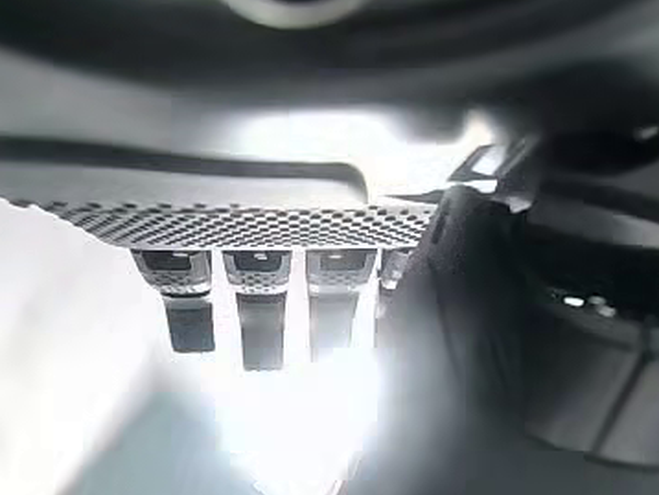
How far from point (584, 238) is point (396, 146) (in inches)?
0.87

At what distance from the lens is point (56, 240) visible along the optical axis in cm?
76.5

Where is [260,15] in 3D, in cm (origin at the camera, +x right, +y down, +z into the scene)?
(-0.6, -1.8, 4.7)

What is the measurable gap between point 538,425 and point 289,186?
42 millimetres

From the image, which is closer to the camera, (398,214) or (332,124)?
(332,124)

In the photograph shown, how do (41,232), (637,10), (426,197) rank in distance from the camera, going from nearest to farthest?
(637,10), (426,197), (41,232)

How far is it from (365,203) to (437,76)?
25 millimetres

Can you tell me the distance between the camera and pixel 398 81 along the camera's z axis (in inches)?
2.15

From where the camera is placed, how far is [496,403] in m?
0.061

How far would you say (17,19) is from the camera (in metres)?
0.046

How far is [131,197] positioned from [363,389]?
1.57 inches

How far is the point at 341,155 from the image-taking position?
6.6 cm

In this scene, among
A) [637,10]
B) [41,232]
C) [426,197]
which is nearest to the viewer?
[637,10]

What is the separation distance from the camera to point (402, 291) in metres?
0.067

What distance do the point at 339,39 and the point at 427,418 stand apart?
0.136 feet

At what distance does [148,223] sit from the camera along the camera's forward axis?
0.086 m

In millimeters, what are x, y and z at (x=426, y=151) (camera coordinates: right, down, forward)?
(11, -10, 63)

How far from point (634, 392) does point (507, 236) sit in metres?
0.021

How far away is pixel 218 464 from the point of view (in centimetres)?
12.7

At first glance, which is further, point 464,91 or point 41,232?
point 41,232

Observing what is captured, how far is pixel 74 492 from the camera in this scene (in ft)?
0.401

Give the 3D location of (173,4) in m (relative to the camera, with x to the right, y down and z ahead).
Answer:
(-0.012, -0.018, 0.045)
